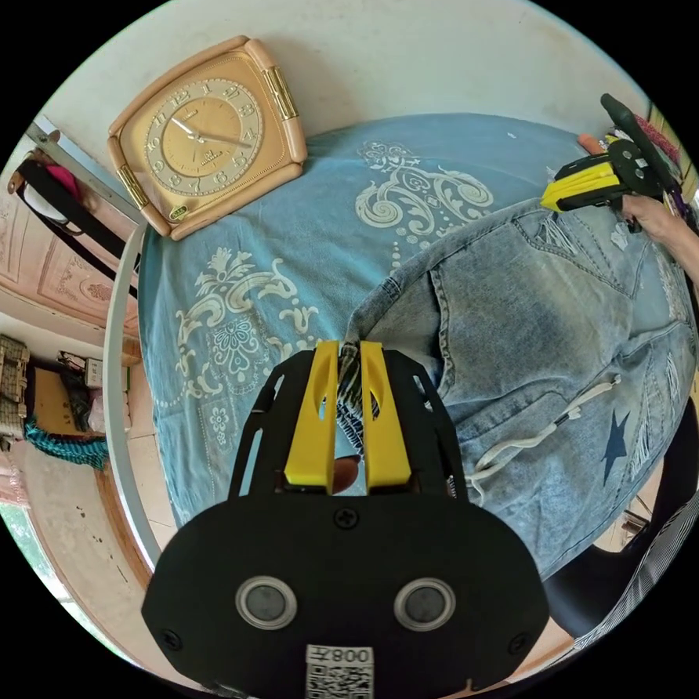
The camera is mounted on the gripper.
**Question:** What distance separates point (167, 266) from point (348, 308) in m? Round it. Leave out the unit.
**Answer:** 0.45

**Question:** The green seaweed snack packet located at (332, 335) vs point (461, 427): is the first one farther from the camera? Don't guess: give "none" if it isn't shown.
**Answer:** none

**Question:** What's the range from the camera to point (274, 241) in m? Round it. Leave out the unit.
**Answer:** 0.34

